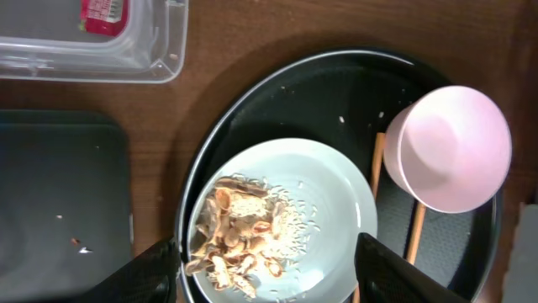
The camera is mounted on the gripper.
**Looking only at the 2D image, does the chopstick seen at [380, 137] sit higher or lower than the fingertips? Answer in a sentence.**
The chopstick seen at [380, 137] is higher in the 2D image.

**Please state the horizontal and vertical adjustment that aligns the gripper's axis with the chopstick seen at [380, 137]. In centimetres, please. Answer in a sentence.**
The in-plane displacement from the gripper axis to the chopstick seen at [380, 137] amounts to 11.8 cm right and 4.2 cm down.

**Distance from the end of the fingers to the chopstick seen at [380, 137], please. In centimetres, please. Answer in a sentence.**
The distance from the fingertips to the chopstick seen at [380, 137] is 23.4 cm.

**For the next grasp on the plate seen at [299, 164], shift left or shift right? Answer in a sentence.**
To reach the plate seen at [299, 164], the hand has to go right.

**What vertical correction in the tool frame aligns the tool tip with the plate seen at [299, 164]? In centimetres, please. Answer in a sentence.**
The up/down move of the end effector in its own frame that lines it up with the plate seen at [299, 164] is 5.8 cm down.

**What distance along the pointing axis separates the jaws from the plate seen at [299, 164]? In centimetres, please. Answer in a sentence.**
Counting only the direction the gripper points, the plate seen at [299, 164] is ahead of the jaw tips by 16.8 cm.

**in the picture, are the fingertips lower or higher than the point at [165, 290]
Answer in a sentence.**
In the picture, the fingertips appear higher than the point at [165, 290].

